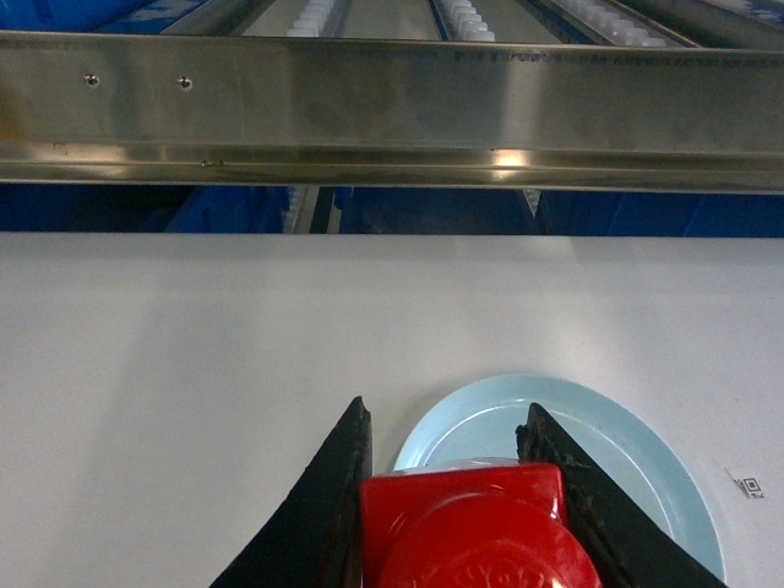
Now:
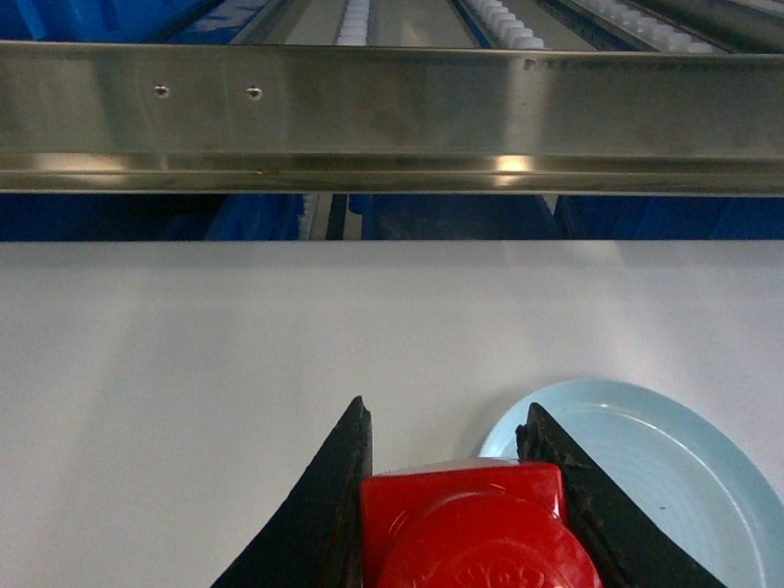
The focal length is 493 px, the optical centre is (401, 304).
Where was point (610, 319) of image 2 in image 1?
[557, 315]
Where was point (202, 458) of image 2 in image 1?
[135, 445]
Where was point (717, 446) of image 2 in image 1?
[644, 443]
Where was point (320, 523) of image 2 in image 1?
on the gripper
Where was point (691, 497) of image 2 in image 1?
hidden
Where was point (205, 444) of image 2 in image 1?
[139, 431]
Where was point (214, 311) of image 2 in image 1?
[163, 302]
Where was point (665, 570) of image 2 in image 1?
on the gripper
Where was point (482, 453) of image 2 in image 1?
[407, 446]
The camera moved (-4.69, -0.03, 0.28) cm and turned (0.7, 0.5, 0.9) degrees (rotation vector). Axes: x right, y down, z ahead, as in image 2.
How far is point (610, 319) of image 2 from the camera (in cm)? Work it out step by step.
In image 1: (557, 315)
Lens distortion: small
Corrected for the turn = (557, 315) rotated by (-0.7, -0.5, -0.9) degrees = (553, 319)
Disparity in x = 553 - 610 = -57 px
Pixels from centre = 553 - 401 = 152 px
Depth = (focal length × move right - pixels from centre × move ahead) / disparity = (493 × (-4.69) - 152 × 0.28) / (-57) = (-2312.17 - 42.56) / (-57) = -2354.73 / (-57) = 41.3 cm
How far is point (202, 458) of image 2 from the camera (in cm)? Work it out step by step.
In image 1: (135, 445)
Lens distortion: small
Corrected for the turn = (135, 445) rotated by (-0.7, -0.5, -0.9) degrees = (131, 456)
Disparity in x = 131 - 202 = -71 px
Pixels from centre = 131 - 401 = -270 px
Depth = (focal length × move right - pixels from centre × move ahead) / disparity = (493 × (-4.69) - (-270) × 0.28) / (-71) = (-2312.17 - (-75.6)) / (-71) = -2236.57 / (-71) = 31.5 cm
